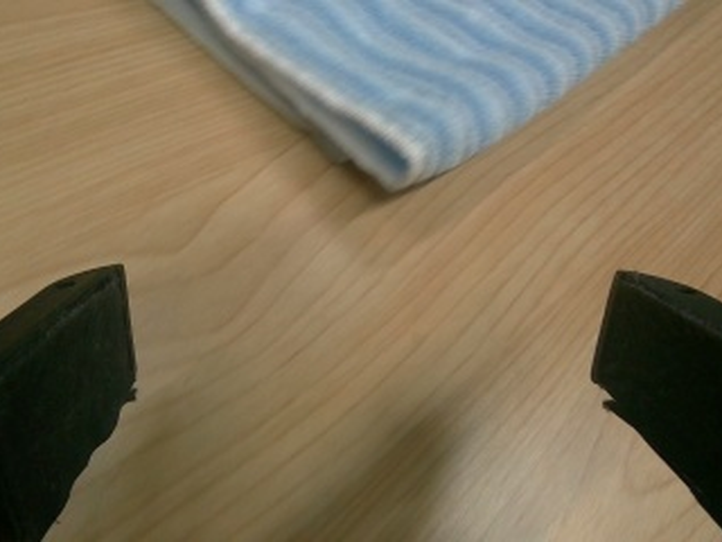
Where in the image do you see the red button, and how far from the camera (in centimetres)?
Red button not visible.
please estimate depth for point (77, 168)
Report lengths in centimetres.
13.0 centimetres.
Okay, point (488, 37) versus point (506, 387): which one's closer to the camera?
Point (506, 387).
